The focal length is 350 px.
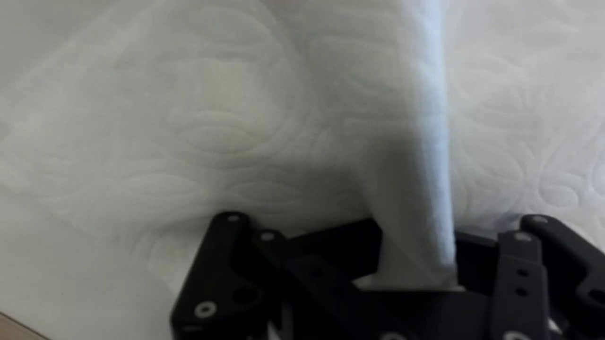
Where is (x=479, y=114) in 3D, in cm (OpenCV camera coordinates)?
(6.1, -2.0, 12.1)

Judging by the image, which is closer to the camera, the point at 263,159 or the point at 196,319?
the point at 196,319

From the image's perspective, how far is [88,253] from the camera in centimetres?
12.8

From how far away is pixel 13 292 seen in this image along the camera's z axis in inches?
5.13

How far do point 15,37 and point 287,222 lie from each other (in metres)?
0.099

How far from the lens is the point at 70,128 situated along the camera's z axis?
4.46 inches

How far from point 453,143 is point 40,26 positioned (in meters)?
0.132

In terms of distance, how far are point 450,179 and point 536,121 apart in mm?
34

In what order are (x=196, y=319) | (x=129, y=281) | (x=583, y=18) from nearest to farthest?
(x=196, y=319) < (x=583, y=18) < (x=129, y=281)

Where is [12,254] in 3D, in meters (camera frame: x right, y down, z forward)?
(-0.103, 0.029, 0.123)

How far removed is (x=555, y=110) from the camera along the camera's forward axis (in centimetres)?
11.9

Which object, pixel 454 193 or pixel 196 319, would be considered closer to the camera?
pixel 196 319

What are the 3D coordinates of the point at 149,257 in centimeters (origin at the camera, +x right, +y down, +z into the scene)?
(-6.0, 3.3, 13.5)

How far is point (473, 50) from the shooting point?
0.375 feet

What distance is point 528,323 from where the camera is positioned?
7.1 cm

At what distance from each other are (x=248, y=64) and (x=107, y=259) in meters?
0.090

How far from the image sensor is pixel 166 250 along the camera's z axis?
0.444 feet

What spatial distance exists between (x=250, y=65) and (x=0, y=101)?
0.074 meters

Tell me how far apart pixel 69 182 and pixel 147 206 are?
1.04 inches

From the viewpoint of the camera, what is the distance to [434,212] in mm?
122

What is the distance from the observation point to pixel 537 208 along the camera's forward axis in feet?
0.439

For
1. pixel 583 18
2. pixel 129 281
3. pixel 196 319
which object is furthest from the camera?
pixel 129 281
